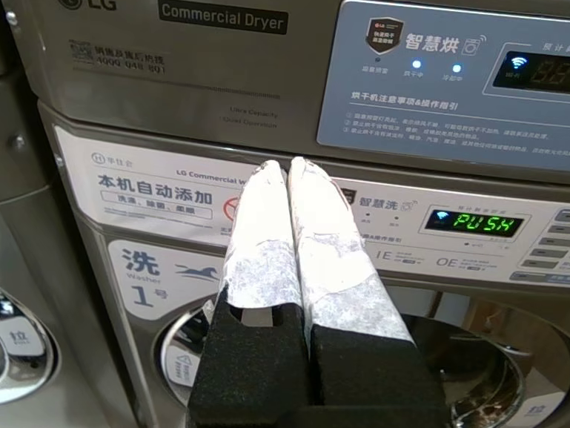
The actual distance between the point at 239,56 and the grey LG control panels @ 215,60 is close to 16mm.
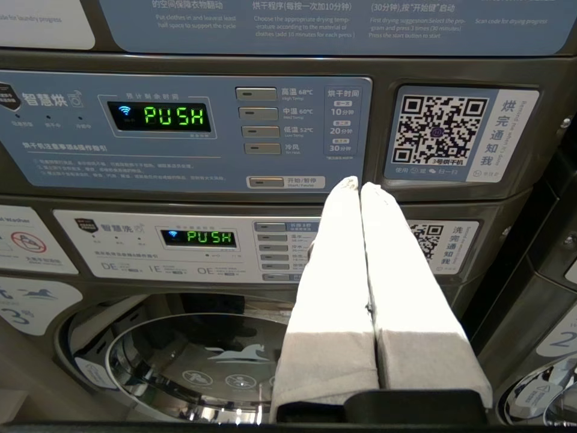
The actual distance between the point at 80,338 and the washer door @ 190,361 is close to 164mm.
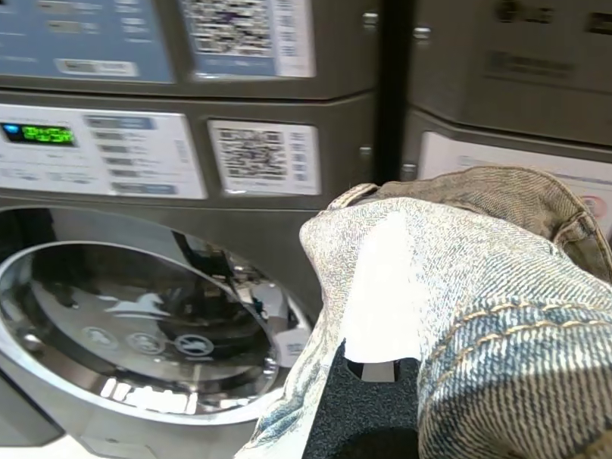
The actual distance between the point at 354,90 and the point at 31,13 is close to 259mm.
